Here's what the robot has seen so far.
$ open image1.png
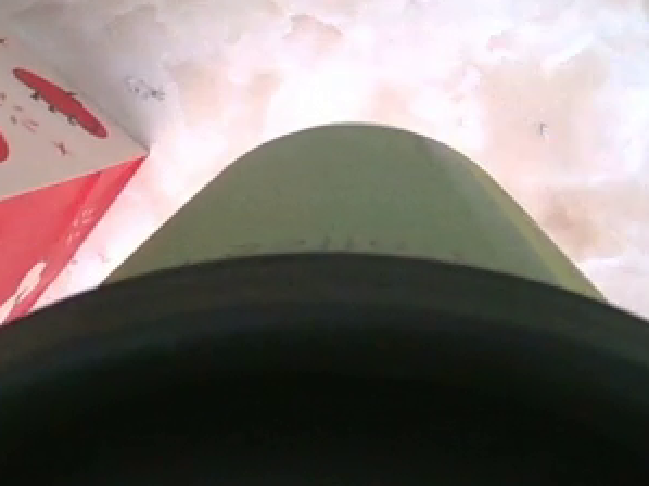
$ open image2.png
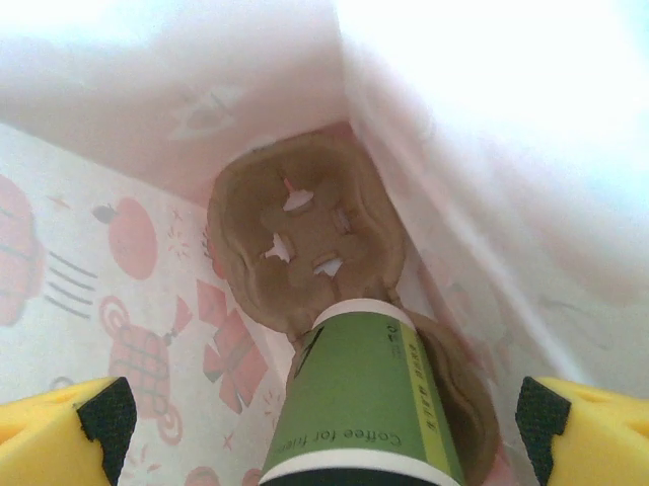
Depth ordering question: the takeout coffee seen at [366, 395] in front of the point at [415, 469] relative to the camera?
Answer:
no
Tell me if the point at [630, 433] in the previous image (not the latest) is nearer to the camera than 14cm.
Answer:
yes
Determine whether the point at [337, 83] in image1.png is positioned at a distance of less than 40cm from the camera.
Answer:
yes
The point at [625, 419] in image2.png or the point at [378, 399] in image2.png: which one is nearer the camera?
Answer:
the point at [625, 419] in image2.png
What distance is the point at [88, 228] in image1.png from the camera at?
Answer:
approx. 33.6cm
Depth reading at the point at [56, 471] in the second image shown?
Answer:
approx. 6.9cm
